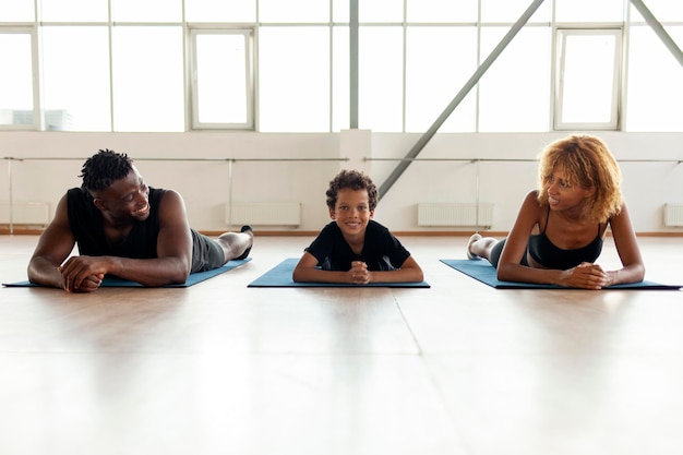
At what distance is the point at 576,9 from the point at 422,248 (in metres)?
4.16

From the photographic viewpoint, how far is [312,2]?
6.54 m

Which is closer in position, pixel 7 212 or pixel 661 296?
pixel 661 296

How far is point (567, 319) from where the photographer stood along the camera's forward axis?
152cm

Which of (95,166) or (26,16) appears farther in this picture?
(26,16)

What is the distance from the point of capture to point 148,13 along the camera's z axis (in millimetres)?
6527

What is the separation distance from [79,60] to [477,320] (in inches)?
267

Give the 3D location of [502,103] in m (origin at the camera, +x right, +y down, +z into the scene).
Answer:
(2.06, -1.59, 6.59)

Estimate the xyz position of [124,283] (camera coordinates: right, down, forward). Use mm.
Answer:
(-922, 237, 2191)

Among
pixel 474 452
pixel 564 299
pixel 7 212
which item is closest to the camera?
pixel 474 452

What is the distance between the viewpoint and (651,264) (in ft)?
10.6

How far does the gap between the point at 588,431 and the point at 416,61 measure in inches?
250

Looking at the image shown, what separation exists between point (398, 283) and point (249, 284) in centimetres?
66

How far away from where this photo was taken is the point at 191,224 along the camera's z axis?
6.66 m

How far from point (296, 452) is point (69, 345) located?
0.79 metres

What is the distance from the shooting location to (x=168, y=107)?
21.8ft

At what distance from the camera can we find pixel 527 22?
647cm

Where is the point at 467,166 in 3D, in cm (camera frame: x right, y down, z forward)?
(159, -77, 650)

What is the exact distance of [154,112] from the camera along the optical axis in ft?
21.8

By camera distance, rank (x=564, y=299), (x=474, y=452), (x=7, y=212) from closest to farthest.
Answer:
(x=474, y=452)
(x=564, y=299)
(x=7, y=212)

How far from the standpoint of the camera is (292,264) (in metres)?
3.09

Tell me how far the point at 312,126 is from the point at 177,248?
479 centimetres

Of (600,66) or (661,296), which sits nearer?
(661,296)
